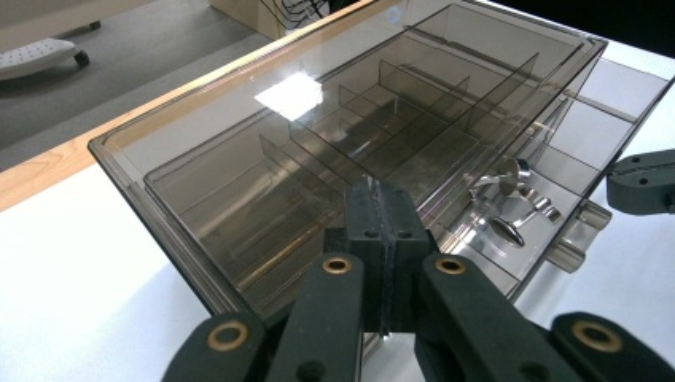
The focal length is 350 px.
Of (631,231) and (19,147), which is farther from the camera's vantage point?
(19,147)

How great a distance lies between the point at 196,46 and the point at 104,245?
1548 millimetres

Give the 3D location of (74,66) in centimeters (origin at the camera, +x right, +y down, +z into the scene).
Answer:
(-113.2, -53.8, 146.9)

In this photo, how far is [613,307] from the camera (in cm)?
20.1

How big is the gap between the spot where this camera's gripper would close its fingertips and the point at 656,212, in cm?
13.3

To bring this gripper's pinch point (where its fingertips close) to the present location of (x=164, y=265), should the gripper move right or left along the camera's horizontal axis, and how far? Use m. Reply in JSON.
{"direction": "left", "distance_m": 0.122}

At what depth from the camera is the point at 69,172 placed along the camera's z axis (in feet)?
0.98

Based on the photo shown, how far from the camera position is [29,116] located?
4.156 ft

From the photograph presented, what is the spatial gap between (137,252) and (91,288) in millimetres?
33

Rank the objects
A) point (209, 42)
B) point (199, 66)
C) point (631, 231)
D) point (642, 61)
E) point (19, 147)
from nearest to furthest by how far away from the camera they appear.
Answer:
point (631, 231) → point (642, 61) → point (19, 147) → point (199, 66) → point (209, 42)

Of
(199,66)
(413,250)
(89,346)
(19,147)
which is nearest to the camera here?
(413,250)

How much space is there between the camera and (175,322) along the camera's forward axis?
7.91 inches

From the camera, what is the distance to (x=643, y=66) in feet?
1.15

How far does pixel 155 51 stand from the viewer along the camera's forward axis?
1.53 meters

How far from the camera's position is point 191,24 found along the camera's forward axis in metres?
1.67

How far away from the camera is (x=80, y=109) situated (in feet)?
4.23

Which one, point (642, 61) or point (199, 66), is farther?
point (199, 66)

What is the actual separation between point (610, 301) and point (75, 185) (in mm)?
378

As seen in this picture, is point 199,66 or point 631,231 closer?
point 631,231

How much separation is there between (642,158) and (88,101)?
1634 mm

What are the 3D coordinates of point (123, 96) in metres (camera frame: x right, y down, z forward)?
(-0.833, -0.369, 1.331)

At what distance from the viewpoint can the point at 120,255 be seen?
0.23 metres

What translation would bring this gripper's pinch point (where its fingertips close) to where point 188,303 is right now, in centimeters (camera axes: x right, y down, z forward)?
(-10.0, 6.0, 9.4)

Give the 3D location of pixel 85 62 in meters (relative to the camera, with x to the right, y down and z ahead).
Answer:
(-1.077, -0.548, 1.460)

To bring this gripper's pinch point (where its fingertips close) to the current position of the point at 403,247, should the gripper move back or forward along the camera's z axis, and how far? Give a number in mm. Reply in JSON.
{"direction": "back", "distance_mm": 33}

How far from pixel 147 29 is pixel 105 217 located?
5.841 feet

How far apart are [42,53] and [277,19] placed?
0.93 metres
